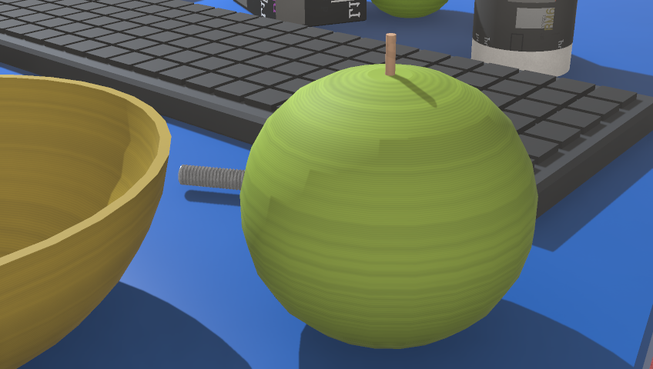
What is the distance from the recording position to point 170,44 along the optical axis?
0.446 metres

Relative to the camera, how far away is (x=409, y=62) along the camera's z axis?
1.348 feet

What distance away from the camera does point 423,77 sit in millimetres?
211

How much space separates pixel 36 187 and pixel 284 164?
0.113 m

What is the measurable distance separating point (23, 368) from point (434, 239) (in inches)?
4.50

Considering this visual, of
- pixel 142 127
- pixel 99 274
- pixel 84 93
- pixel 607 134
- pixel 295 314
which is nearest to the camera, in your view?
pixel 99 274

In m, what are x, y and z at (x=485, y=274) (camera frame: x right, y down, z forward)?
(0.037, 0.021, 0.198)

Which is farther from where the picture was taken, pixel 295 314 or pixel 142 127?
pixel 142 127

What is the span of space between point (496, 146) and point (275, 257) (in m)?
0.059

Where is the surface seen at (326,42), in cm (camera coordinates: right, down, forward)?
(0.0, -7.5, 44.5)

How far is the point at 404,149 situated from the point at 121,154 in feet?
0.344

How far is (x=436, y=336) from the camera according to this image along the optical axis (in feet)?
0.681

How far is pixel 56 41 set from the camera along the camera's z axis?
0.452 meters

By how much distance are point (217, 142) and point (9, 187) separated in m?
0.106

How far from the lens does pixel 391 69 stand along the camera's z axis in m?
0.210

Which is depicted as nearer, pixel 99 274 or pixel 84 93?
pixel 99 274

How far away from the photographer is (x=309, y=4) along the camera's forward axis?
53.7cm

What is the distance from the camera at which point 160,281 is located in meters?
0.260

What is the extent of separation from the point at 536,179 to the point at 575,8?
0.180m

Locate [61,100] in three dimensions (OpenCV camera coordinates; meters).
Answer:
(-0.086, -0.027, 0.273)

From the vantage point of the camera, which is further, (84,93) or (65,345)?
(84,93)

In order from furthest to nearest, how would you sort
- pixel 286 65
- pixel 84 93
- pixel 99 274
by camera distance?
pixel 286 65, pixel 84 93, pixel 99 274

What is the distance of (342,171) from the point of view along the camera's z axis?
191mm
